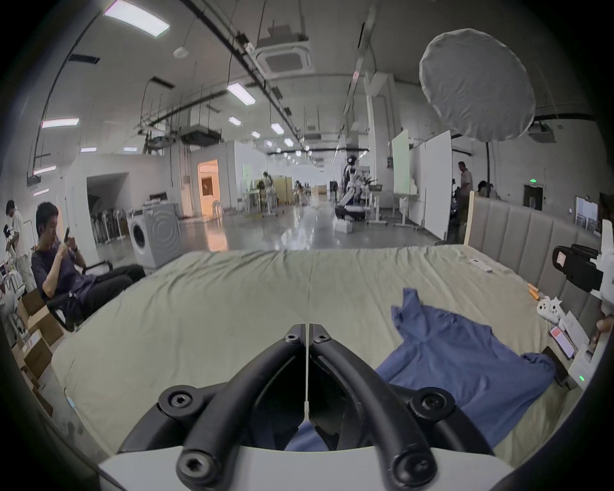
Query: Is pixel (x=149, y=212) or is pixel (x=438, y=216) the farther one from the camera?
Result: pixel (x=438, y=216)
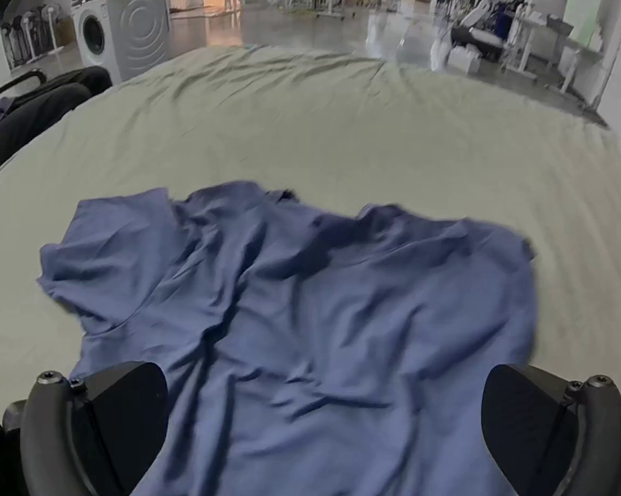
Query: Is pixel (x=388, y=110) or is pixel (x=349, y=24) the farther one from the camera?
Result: pixel (x=349, y=24)
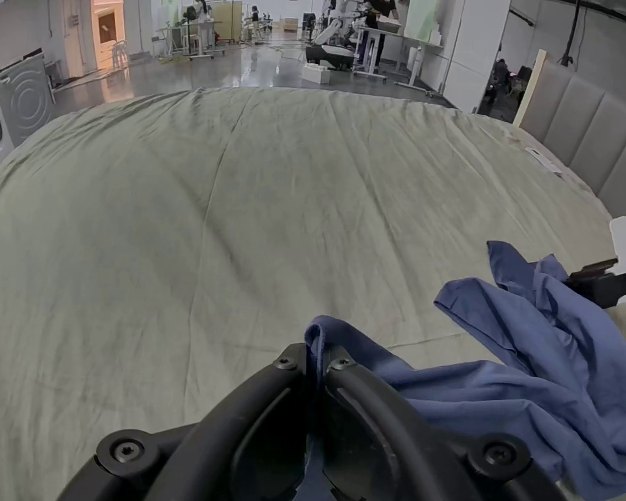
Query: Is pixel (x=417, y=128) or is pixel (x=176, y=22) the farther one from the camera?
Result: pixel (x=176, y=22)
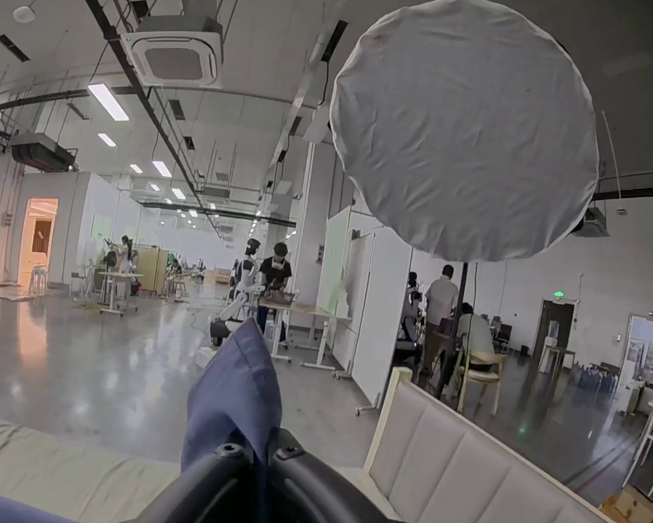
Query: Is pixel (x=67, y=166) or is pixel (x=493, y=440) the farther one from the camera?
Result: pixel (x=67, y=166)
